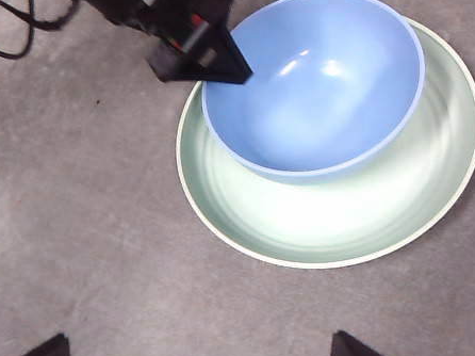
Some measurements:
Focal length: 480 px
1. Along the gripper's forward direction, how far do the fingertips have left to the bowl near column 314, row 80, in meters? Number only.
0.279
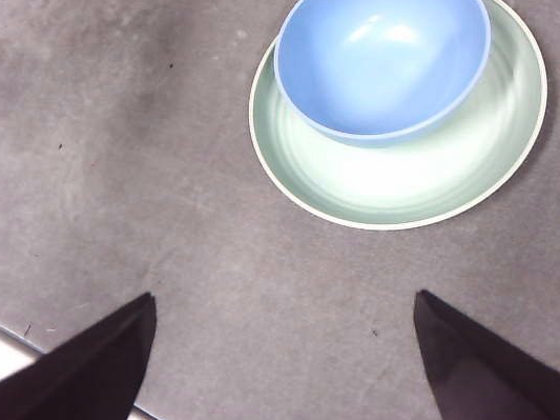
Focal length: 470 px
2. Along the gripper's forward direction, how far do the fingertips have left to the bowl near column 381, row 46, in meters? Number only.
0.286
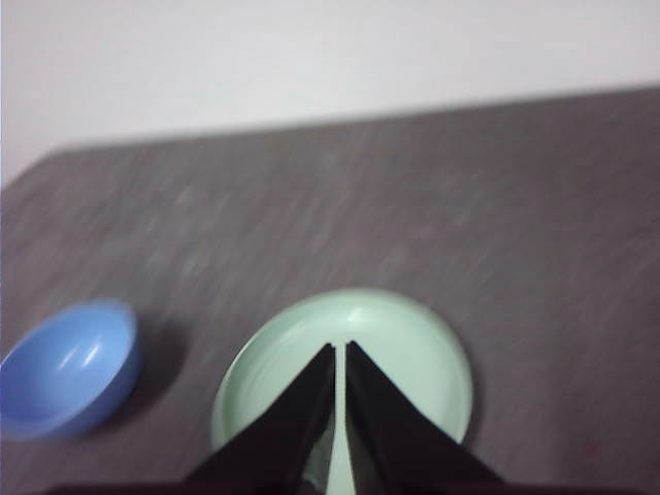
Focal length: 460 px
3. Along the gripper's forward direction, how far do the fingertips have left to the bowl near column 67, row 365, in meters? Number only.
0.289
